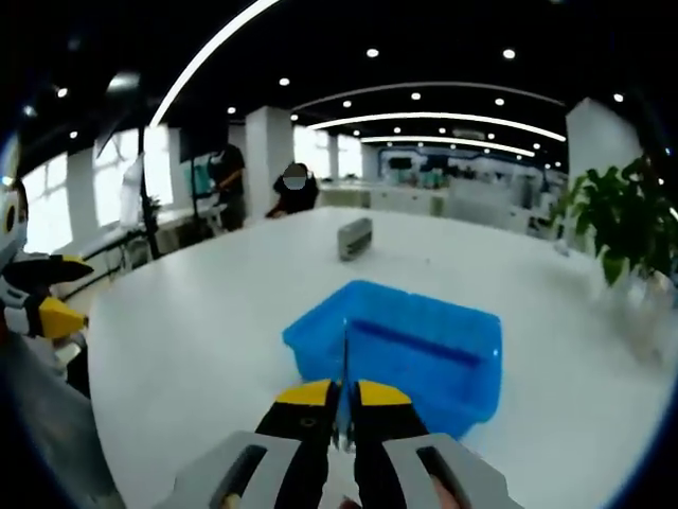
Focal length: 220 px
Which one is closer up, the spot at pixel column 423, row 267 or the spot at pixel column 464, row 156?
The spot at pixel column 423, row 267.

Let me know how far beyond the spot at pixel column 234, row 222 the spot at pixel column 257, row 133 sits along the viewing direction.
Around 0.85 metres.

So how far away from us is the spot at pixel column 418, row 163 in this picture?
Around 4.57 metres.

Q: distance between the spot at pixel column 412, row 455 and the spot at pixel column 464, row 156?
Around 5.57 metres.

